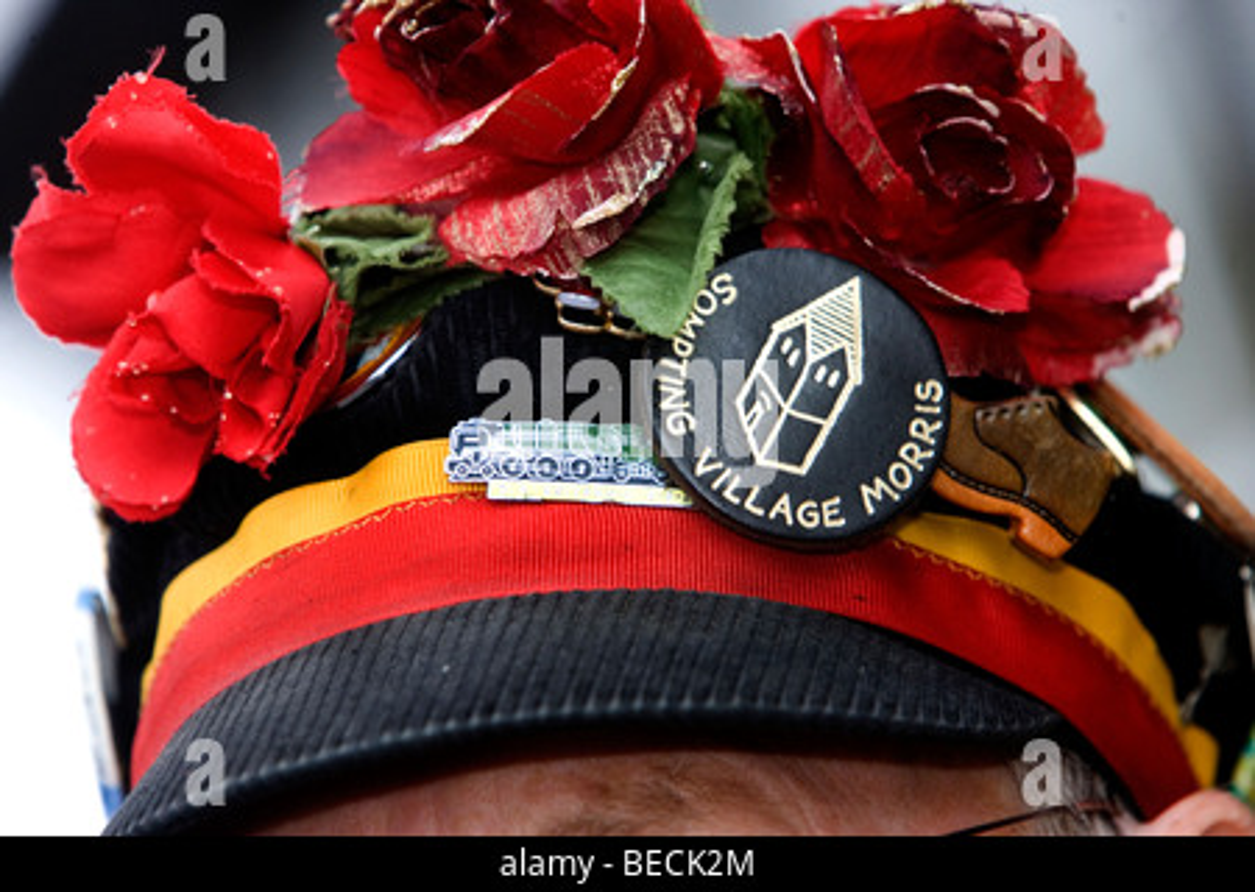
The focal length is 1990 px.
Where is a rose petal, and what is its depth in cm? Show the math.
Location: (578, 199)
Edge pixels: (453, 260), (695, 129)
Span in the image = sqrt((695 - 453)^2 + (260 - 129)^2) = 275 px
Actual span ≈ 5.4 cm
Depth = focal length * actual span / span in the image = 1990 * 5.4 / 275 = 39.1 cm
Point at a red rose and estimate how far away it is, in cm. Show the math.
Location: (177, 294)
Edge pixels: (138, 76), (182, 500)
Span in the image = sqrt((182 - 138)^2 + (500 - 76)^2) = 426 px
Actual span ≈ 8.5 cm
Depth = focal length * actual span / span in the image = 1990 * 8.5 / 426 = 39.7 cm
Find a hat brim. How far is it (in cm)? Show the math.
Location: (567, 692)
Edge pixels: (157, 759), (1036, 701)
Span in the image = sqrt((1036 - 157)^2 + (759 - 701)^2) = 881 px
Actual span ≈ 16.4 cm
Depth = focal length * actual span / span in the image = 1990 * 16.4 / 881 = 37.0 cm
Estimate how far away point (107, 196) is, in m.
0.396
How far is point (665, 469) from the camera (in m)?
0.386
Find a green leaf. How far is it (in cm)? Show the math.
Location: (690, 221)
Edge pixels: (628, 316), (759, 107)
Span in the image = sqrt((759 - 628)^2 + (316 - 107)^2) = 247 px
Actual span ≈ 4.9 cm
Depth = focal length * actual span / span in the image = 1990 * 4.9 / 247 = 39.5 cm
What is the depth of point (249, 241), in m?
0.398
